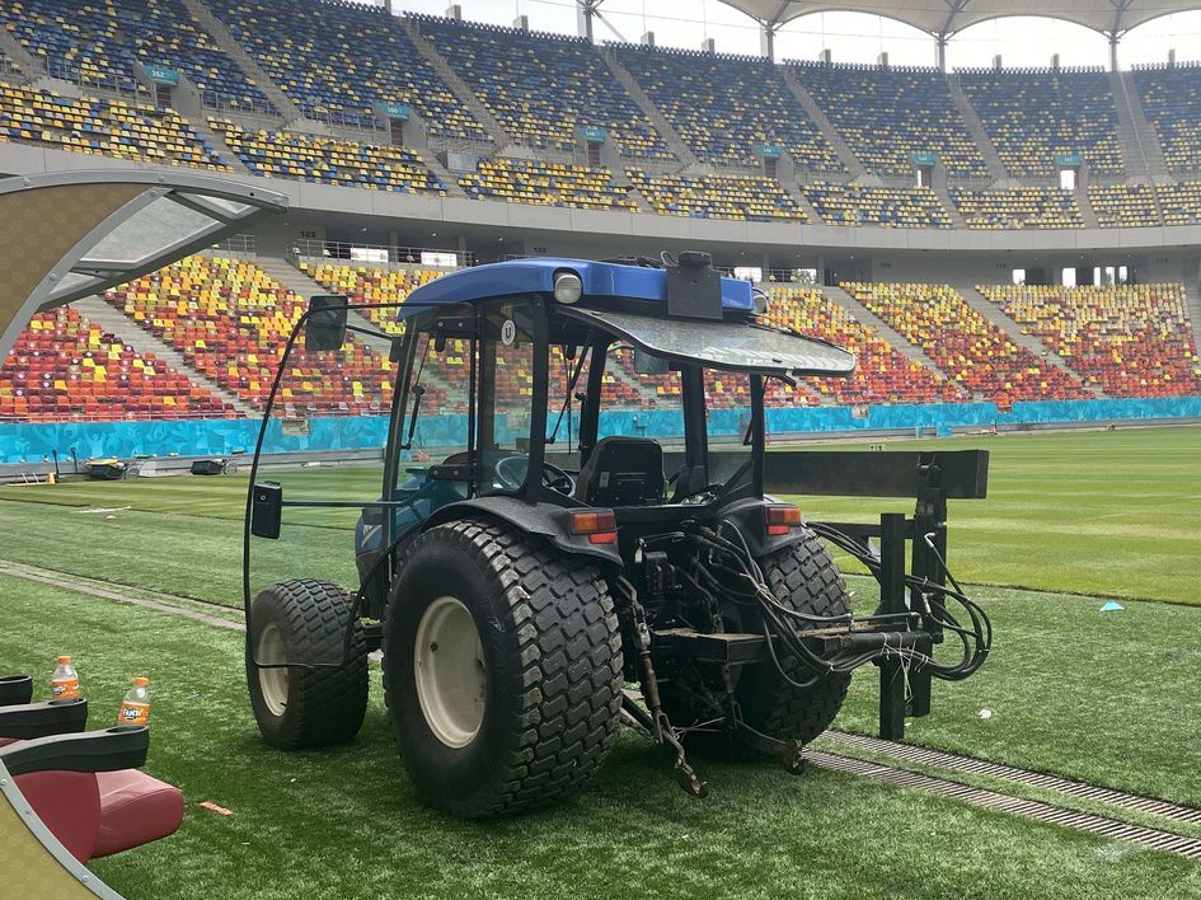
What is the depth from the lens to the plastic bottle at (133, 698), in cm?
453.1
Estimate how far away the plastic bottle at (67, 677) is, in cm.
463.3
